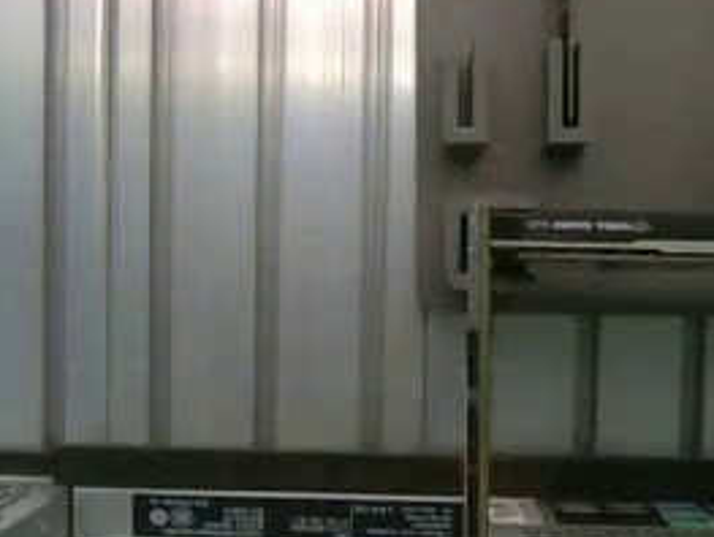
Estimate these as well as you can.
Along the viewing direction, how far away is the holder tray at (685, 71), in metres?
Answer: About 0.381 m.
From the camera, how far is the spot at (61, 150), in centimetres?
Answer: Roughly 40.2 cm from the viewpoint.
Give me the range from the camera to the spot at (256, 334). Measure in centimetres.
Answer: That's 39.6 cm.
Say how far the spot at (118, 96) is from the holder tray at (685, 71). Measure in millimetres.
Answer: Somewhere around 206 mm.
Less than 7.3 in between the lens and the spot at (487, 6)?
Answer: no
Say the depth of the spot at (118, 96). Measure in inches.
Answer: Estimated at 15.8 in.
